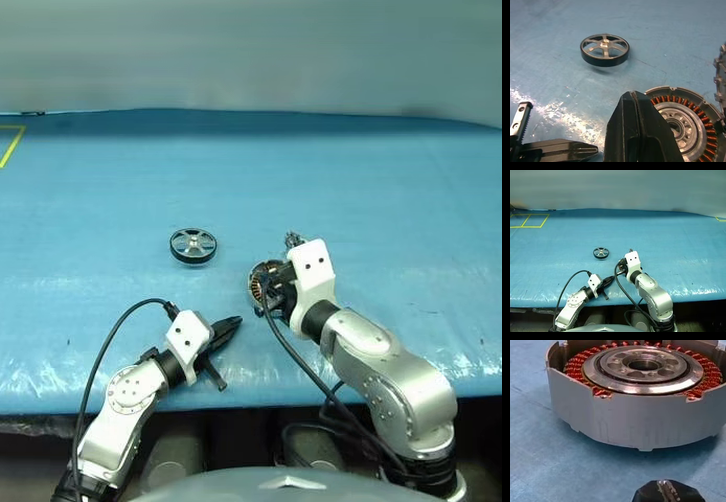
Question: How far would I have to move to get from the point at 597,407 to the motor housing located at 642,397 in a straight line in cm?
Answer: 1.9

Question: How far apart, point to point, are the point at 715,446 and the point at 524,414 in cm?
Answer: 10.7

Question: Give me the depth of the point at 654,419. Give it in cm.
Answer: 13.6

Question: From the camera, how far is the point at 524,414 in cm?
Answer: 18.7

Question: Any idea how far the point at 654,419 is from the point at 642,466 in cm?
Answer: 2.6

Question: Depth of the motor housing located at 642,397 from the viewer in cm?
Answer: 13.3

